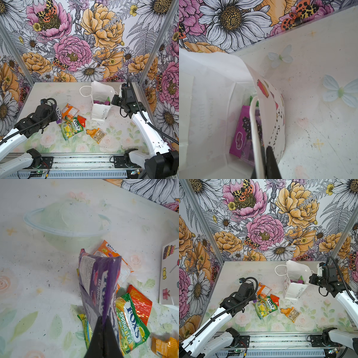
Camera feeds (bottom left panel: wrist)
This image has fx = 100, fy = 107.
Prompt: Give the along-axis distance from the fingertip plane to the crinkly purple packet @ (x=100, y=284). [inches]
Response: 0.6 in

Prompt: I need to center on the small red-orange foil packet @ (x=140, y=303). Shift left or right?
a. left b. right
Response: b

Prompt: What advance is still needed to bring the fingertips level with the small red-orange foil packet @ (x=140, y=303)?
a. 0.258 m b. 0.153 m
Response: b

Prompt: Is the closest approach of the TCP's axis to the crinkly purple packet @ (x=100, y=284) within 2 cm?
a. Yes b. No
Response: b

